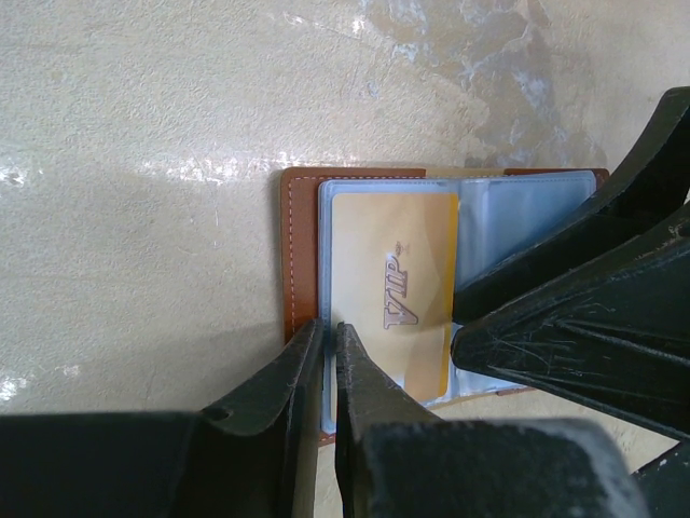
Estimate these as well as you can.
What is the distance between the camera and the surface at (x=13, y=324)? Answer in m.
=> 0.113m
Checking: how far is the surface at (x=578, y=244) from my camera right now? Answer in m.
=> 0.159m
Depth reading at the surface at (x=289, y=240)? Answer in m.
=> 0.144m
